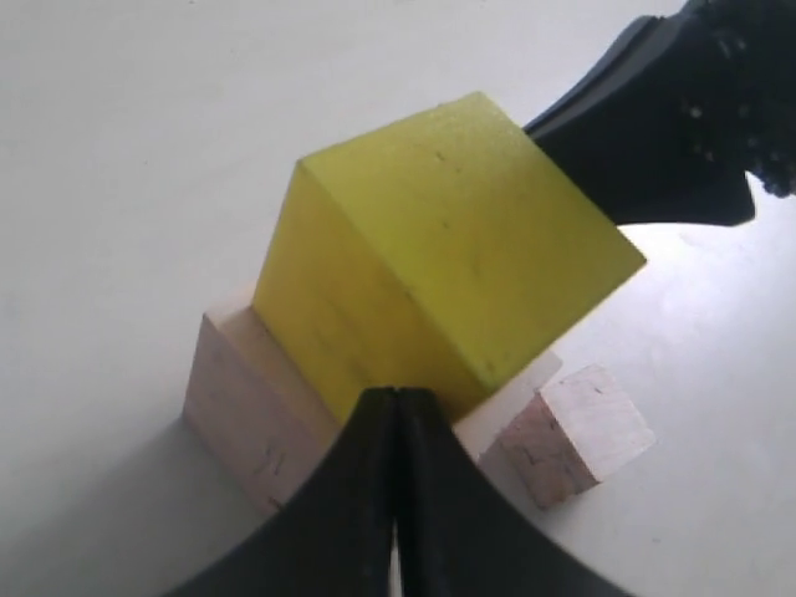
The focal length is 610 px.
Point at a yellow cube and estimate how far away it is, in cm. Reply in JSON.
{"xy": [435, 254], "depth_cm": 12.1}
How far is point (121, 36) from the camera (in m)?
0.314
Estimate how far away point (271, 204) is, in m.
0.290
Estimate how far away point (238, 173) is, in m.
0.293
